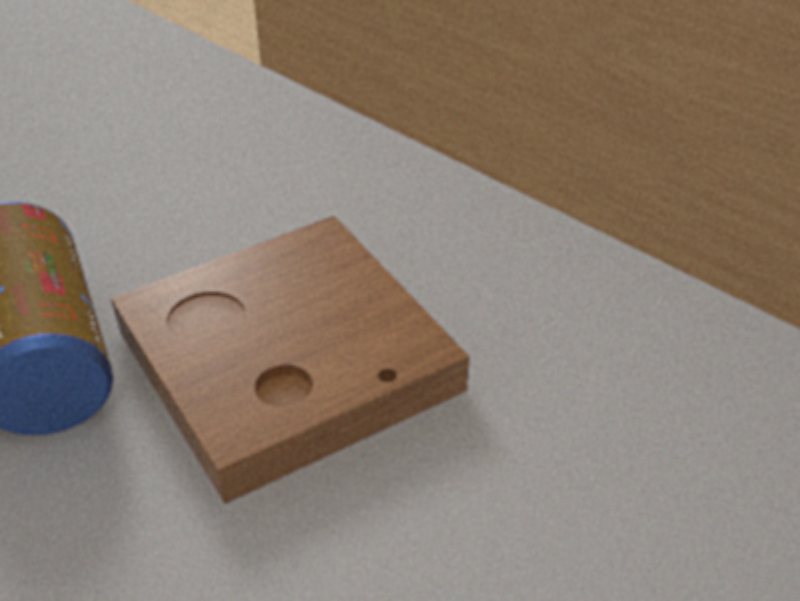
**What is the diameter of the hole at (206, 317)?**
roughly 4.2 centimetres

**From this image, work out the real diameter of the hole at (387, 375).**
roughly 1.0 centimetres

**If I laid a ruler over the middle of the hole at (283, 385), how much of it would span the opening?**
roughly 2.9 centimetres

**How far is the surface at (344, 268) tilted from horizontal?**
roughly 0 deg

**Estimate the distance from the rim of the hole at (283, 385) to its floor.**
roughly 0.8 centimetres

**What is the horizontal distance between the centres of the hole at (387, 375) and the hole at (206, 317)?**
roughly 10.6 centimetres

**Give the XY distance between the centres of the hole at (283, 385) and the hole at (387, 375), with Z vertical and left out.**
roughly 5.2 centimetres

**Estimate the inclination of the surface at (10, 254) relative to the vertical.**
roughly 88 deg

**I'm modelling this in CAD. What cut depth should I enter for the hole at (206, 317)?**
roughly 0.3 centimetres

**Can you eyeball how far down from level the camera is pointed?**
roughly 42 deg

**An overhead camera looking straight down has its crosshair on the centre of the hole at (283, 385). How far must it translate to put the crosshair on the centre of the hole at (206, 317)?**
roughly 6.8 centimetres

